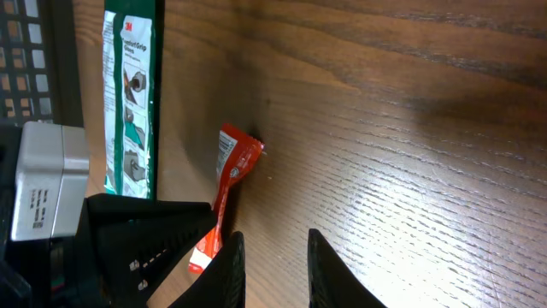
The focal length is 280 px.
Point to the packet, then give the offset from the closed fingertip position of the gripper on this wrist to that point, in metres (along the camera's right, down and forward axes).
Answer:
(229, 167), offset (-0.030, -0.024, 0.107)

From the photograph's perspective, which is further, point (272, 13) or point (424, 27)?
point (272, 13)

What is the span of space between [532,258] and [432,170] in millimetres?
46

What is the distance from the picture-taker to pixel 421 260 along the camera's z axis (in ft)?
0.433

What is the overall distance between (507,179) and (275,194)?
0.410 ft

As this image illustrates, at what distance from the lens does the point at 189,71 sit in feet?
0.789

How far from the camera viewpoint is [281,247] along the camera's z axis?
0.197 meters

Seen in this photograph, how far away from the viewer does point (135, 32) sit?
0.275 m

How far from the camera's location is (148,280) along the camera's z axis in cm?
18.5

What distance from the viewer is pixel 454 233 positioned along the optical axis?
4.75 inches

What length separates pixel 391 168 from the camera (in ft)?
0.442

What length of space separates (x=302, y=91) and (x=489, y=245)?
114mm

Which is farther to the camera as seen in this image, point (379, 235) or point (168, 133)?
point (168, 133)

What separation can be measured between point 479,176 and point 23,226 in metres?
0.196

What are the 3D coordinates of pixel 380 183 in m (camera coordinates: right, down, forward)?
(0.056, 0.016, 0.140)

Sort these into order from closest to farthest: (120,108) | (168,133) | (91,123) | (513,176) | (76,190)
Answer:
(513,176), (76,190), (168,133), (120,108), (91,123)

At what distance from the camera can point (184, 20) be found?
23.3 centimetres

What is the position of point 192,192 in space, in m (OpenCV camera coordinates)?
(-0.076, 0.038, 0.269)
